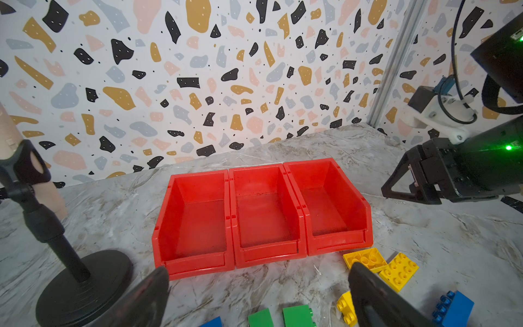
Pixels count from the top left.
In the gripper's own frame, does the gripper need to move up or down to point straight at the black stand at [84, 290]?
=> Down
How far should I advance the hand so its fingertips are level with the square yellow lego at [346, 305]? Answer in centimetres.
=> About 9.0 cm
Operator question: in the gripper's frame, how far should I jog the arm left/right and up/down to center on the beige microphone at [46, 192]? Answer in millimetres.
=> Left 271 mm, down 38 mm
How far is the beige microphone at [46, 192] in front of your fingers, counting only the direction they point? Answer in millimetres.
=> About 142 mm
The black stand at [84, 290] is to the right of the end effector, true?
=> No
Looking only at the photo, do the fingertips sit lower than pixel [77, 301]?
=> No
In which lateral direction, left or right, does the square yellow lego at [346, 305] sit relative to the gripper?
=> Right
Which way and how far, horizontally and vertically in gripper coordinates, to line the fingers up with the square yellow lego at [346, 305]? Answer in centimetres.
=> Right 12.7 cm, down 18.5 cm
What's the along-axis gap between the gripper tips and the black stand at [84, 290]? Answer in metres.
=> About 0.110 m
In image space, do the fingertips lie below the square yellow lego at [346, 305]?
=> No
